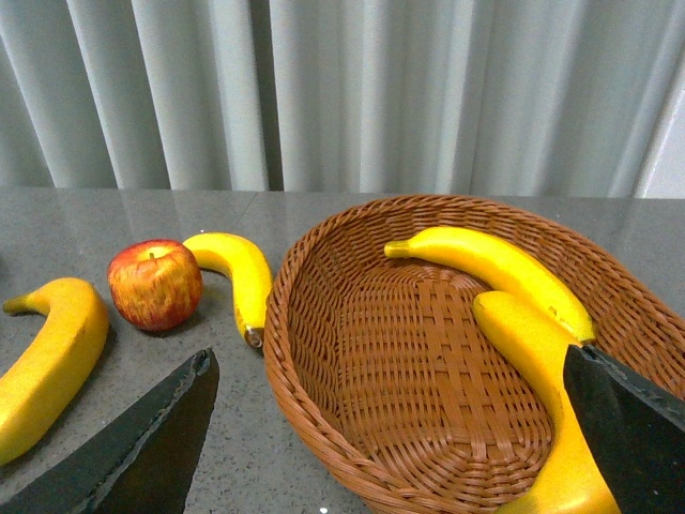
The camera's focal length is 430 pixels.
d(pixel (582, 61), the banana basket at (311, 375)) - 21.9 in
